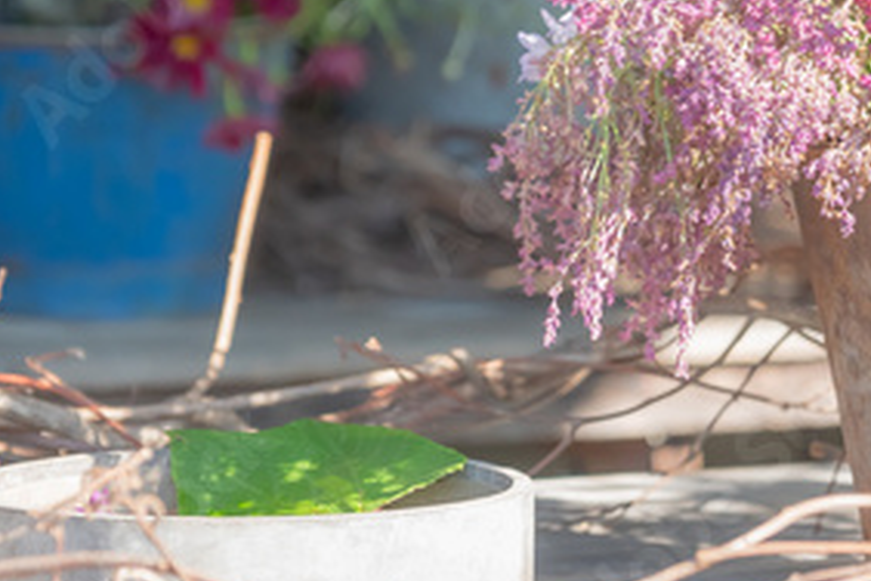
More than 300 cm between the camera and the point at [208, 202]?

nope

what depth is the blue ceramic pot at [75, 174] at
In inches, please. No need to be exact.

88 in

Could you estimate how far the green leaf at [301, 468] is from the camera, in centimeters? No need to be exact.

127 cm

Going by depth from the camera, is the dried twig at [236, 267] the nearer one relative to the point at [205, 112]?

yep

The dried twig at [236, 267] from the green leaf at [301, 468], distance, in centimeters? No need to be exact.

18 cm

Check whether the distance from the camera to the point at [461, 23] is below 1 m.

nope

